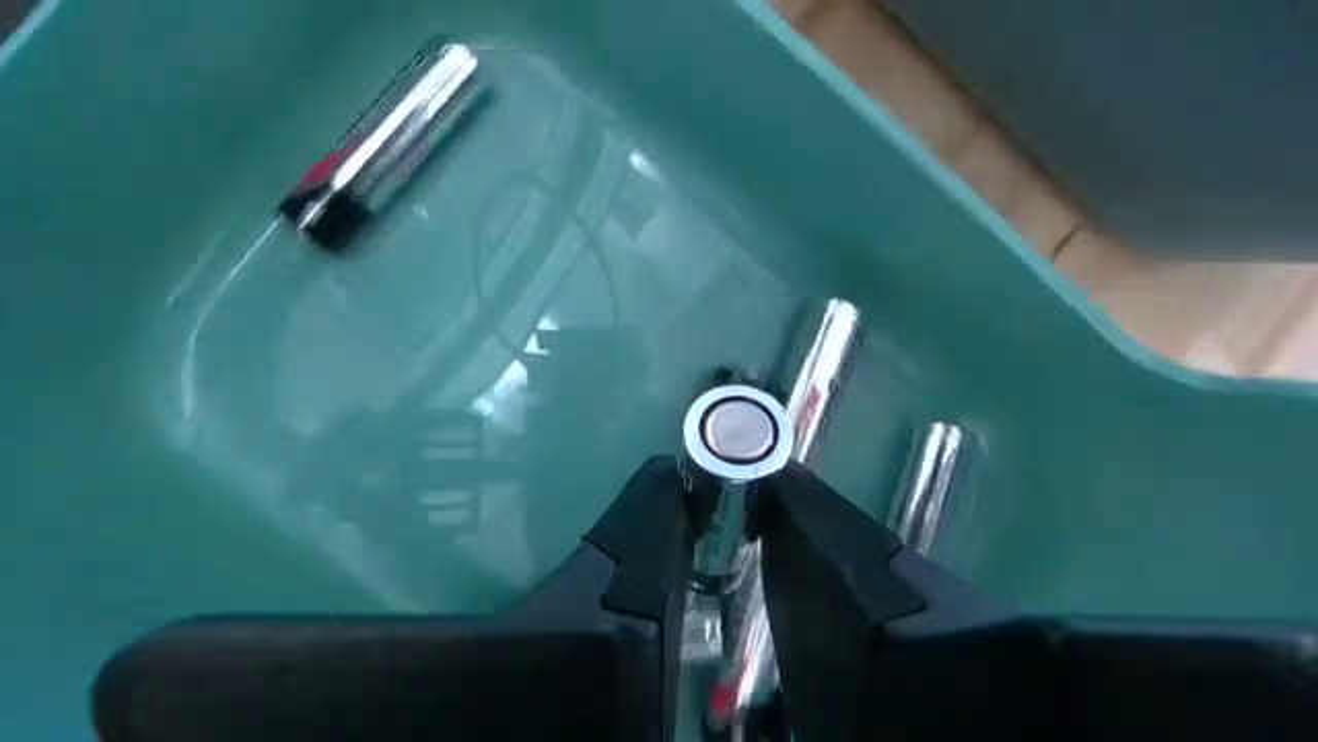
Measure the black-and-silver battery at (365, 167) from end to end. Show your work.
True size ≈ 4.9 cm
Opposite edges: (306, 233), (471, 52)
Size in pixels = √((471 - 306)² + (233 - 52)²) = 245 px
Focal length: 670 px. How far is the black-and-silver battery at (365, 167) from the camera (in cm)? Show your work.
Depth = focal length · true size / size in pixels = 670 · 4.9 / 245 = 13.4 cm
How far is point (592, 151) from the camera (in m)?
0.145
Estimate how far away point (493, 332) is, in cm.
14.3
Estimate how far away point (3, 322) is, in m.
0.109
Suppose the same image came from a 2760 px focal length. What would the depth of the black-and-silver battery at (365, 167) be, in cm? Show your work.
Depth = focal length · true size / size in pixels = 2760 · 4.9 / 245 = 55.2 cm
